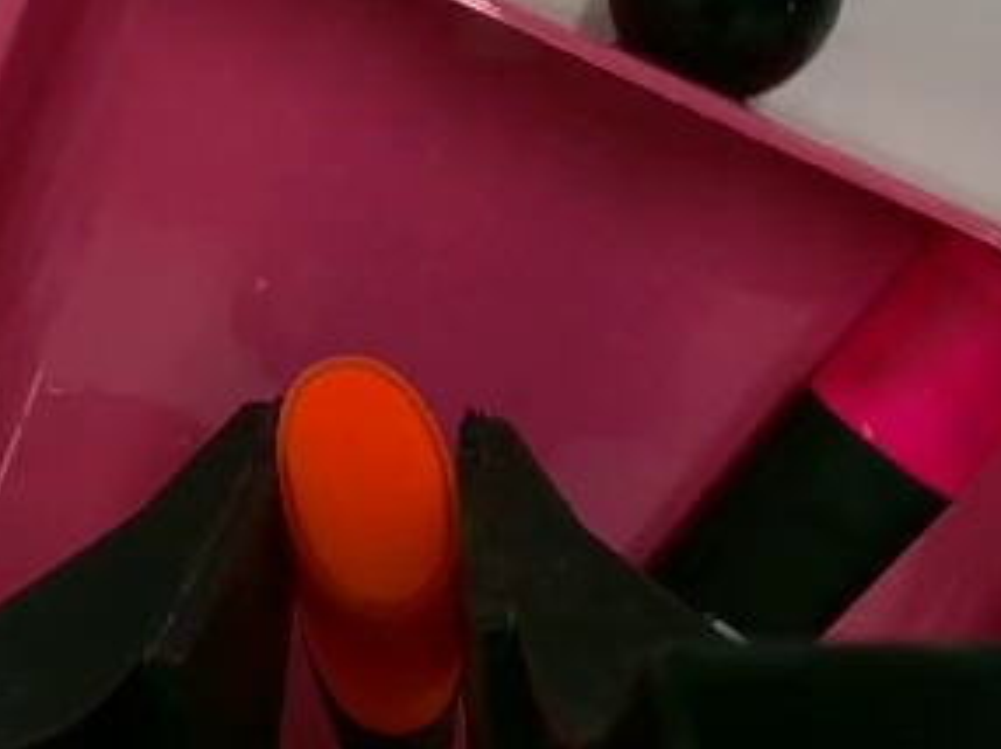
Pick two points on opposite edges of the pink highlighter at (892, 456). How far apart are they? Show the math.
Real span ≈ 2.5 cm
Edge pixels: (810, 387), (946, 502)
Span in pixels = sqrt((946 - 810)^2 + (502 - 387)^2) = 178 px
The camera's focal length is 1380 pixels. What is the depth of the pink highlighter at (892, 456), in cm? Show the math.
Depth = focal length * real span / span in pixels = 1380 * 2.5 / 178 = 19.4 cm
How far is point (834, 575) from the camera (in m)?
0.20
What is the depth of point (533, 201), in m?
0.21
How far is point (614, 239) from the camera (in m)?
0.21
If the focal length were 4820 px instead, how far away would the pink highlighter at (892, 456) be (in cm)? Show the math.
Depth = focal length * real span / span in pixels = 4820 * 2.5 / 178 = 67.7 cm
